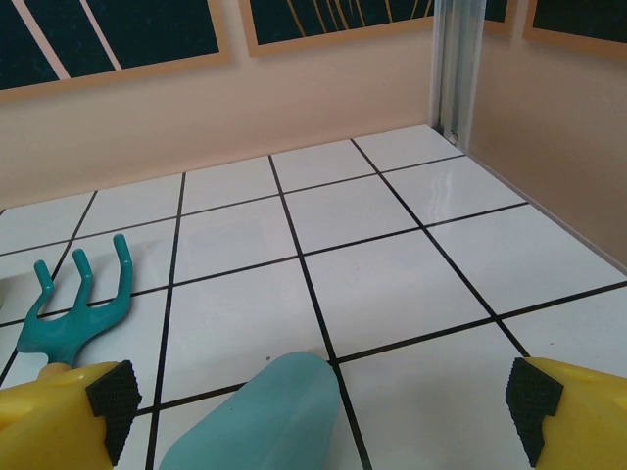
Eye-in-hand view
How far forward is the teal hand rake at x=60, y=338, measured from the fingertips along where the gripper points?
4.9 in.
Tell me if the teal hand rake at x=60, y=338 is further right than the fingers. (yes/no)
No.
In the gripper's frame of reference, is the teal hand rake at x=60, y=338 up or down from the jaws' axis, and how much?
Down by 3.8 in.
